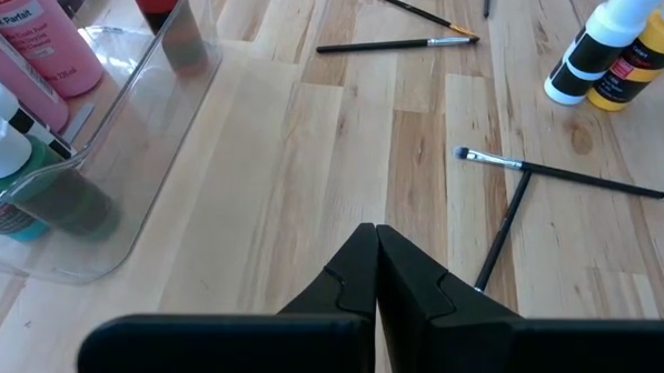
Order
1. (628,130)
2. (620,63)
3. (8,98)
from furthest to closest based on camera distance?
(628,130), (620,63), (8,98)

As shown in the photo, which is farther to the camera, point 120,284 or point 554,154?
point 554,154

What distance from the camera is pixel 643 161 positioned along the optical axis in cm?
27.4

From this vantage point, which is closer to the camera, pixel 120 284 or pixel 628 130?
pixel 120 284

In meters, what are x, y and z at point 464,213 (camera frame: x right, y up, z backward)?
(0.094, -0.019, -0.254)

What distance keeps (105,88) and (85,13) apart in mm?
113

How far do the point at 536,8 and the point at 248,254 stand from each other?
377 mm

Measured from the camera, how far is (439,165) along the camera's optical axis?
0.273m

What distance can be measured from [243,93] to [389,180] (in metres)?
0.147

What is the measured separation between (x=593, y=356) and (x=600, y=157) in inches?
12.11

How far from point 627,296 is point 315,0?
367 millimetres

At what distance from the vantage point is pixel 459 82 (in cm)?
31.5

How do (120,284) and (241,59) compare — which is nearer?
(120,284)

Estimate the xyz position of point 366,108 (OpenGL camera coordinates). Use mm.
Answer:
(29, 66, -301)

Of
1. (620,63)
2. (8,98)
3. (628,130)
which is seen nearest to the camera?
(8,98)

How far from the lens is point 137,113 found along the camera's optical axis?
227 mm

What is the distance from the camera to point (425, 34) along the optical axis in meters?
0.346

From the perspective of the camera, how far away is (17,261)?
0.239 m

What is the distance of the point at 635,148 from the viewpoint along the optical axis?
28.0 cm

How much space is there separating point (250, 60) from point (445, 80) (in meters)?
0.176

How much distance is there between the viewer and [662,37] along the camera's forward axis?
0.786 ft

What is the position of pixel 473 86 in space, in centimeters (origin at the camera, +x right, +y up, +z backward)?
(12.5, 8.9, -31.4)

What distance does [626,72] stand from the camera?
0.266m
